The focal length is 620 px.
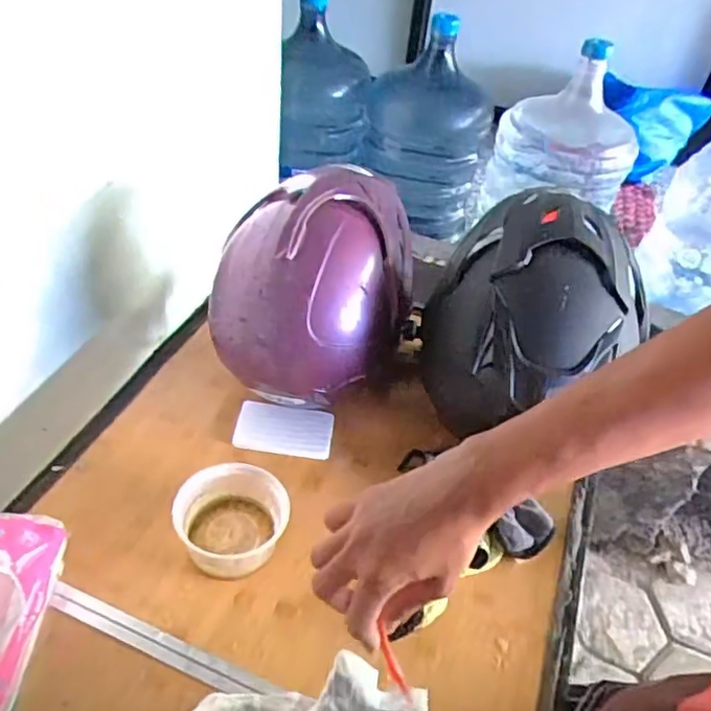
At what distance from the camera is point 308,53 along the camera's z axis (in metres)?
1.356

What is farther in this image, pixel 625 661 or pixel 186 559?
pixel 625 661

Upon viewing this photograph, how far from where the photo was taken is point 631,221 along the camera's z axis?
160.3cm

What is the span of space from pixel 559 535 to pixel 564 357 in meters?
0.211

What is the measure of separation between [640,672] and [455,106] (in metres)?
1.221

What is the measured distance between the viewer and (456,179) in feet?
4.383

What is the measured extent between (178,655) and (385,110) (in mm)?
1118

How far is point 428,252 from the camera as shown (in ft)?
4.045

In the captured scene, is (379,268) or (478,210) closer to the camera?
(379,268)

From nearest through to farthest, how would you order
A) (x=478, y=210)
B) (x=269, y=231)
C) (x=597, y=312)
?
(x=597, y=312) → (x=269, y=231) → (x=478, y=210)

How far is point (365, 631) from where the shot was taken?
1.445 ft

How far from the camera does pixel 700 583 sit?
4.621 ft

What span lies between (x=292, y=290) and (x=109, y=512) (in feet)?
1.046

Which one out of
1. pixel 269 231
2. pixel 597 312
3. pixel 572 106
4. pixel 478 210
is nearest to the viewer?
pixel 597 312

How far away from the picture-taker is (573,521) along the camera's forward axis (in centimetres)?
70.0

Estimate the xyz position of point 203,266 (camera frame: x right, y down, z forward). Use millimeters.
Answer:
(-282, -166, 1158)

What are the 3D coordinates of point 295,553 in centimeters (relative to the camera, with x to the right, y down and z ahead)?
(-6.4, 21.2, 66.7)

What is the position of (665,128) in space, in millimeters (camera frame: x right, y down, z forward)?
(843, -619, 1698)

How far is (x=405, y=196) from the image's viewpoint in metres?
1.396

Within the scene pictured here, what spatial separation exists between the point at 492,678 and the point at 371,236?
482mm

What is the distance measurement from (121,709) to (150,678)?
0.032 m

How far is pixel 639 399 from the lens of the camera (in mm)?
408
